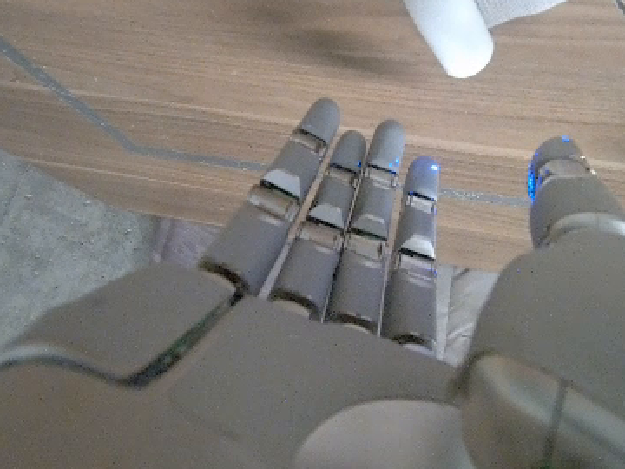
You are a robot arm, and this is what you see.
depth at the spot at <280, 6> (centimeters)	19.3
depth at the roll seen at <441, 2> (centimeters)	14.0
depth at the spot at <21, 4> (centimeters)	25.2
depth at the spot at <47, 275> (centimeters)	62.9
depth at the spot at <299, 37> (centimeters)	20.9
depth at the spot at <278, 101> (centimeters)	27.3
